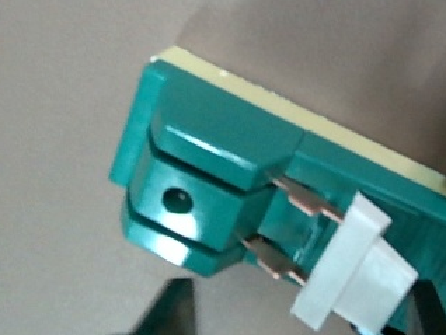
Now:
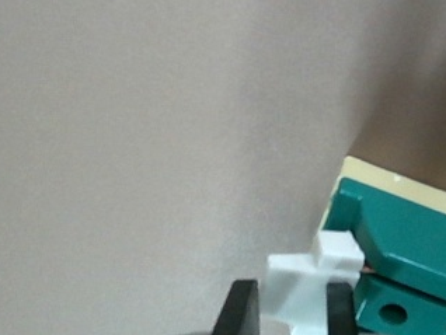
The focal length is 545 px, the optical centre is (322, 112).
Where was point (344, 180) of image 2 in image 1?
[158, 61]
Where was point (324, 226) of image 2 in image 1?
[128, 110]
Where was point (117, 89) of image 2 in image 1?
out of view
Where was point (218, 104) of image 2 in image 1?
out of view
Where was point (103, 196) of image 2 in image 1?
out of view
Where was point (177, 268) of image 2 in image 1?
out of view
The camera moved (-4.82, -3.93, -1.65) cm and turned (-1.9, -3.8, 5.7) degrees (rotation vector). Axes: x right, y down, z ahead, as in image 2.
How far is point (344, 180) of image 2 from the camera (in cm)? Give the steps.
In image 1: (158, 61)
Lens distortion: small
Without the rotation = (158, 61) rotated by (1.9, 3.8, -5.7) degrees = (191, 58)
Disparity in x = 191 - 344 = -153 px
Pixels from centre = 191 - 322 = -131 px
Depth = (focal length × move right - pixels from centre × move ahead) / disparity = (545 × (-4.82) - (-131) × (-1.65)) / (-153) = (-2626.9 - 216.15) / (-153) = -2843.05 / (-153) = 18.6 cm
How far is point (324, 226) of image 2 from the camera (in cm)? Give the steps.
In image 1: (128, 110)
Lens distortion: small
Without the rotation = (128, 110) rotated by (1.9, 3.8, -5.7) degrees = (168, 109)
Disparity in x = 168 - 324 = -156 px
Pixels from centre = 168 - 322 = -154 px
Depth = (focal length × move right - pixels from centre × move ahead) / disparity = (545 × (-4.82) - (-154) × (-1.65)) / (-156) = (-2626.9 - 254.1) / (-156) = -2881 / (-156) = 18.5 cm
